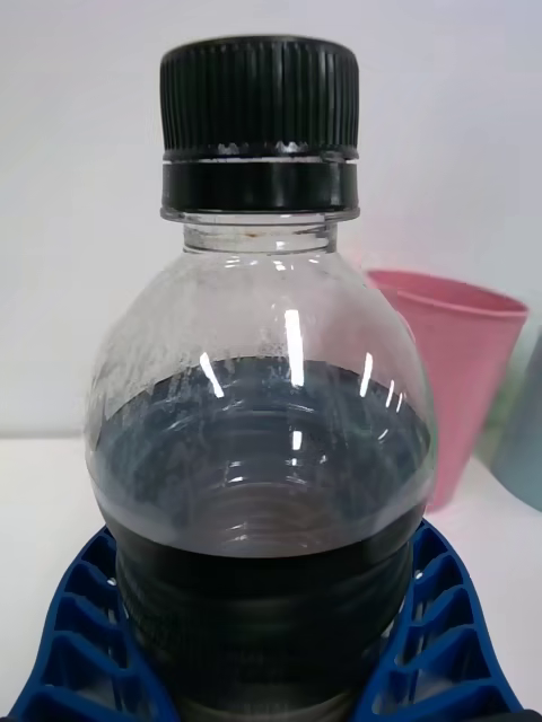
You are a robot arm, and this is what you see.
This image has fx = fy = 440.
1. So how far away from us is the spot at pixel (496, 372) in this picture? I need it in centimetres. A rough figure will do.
The spot at pixel (496, 372) sits about 40 centimetres away.
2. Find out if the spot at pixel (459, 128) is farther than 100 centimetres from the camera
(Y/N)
N.
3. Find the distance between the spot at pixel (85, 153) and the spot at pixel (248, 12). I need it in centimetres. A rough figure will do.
About 19 centimetres apart.
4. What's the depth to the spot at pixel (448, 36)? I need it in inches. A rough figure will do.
Depth: 17 inches.
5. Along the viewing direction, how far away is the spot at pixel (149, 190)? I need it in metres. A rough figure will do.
It's 0.42 metres away.
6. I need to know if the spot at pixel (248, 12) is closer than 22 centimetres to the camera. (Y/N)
N.
